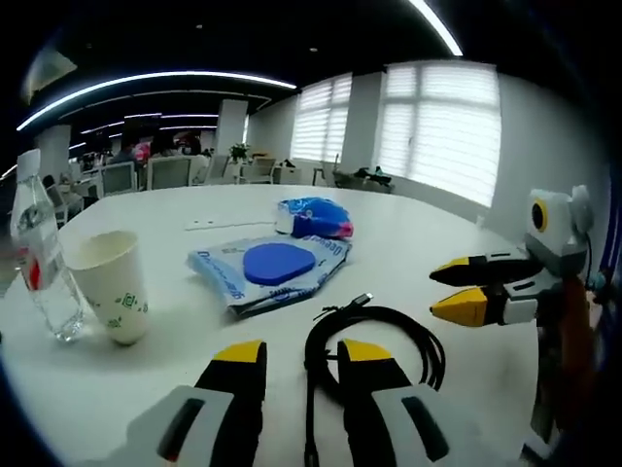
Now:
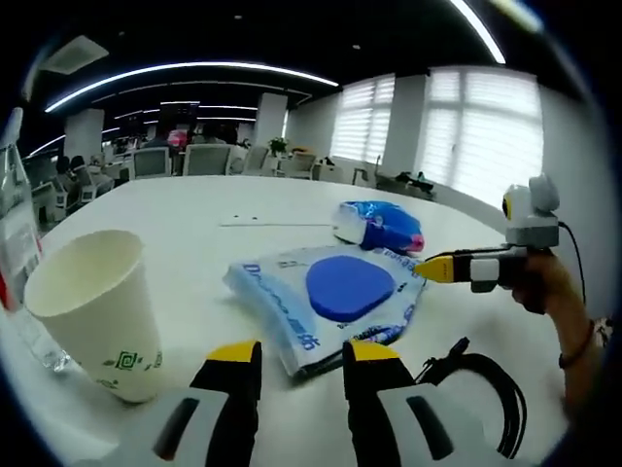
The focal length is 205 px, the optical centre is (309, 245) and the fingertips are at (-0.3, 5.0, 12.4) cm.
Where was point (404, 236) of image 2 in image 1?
[332, 224]
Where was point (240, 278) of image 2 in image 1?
[195, 261]
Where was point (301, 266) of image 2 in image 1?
[240, 251]
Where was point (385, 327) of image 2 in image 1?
[299, 288]
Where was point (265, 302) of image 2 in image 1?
[211, 273]
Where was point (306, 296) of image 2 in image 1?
[241, 269]
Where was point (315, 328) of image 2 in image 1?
[244, 288]
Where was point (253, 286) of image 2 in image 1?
[203, 265]
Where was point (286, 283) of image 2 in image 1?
[227, 262]
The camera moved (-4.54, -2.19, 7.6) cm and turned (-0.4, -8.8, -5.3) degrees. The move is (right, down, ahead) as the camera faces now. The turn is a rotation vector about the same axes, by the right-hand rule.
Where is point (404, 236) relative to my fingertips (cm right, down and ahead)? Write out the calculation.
Match in image 1: (332, 224)
Lens distortion: too large to triangulate
Depth ≈ 30.1 cm
Right of the camera ≈ 15.1 cm
Down from the camera ≈ -1.3 cm
Offset = (right, down, depth) − fingertips = (15.1, -1.3, 30.1) − (-0.3, 5.0, 12.4) = (15.4, -6.3, 17.7) cm
Would the fingertips close on that exact spot? no
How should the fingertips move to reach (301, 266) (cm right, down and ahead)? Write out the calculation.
Match in image 1: (240, 251)
Lens distortion: too large to triangulate
Depth ≈ 20.9 cm
Right of the camera = (x − centre x) × depth ÷ focal length = (301 − 309) × 20.9 ÷ 205 = -0.8 cm
Down from the camera = (y − centre y) × depth ÷ focal length = (266 − 245) × 20.9 ÷ 205 = 2.1 cm
Offset = (right, down, depth) − fingertips = (-0.8, 2.1, 20.9) − (-0.3, 5.0, 12.4) = (-0.5, -2.9, 8.5) cm
Would the fingertips close on that exact spot? no
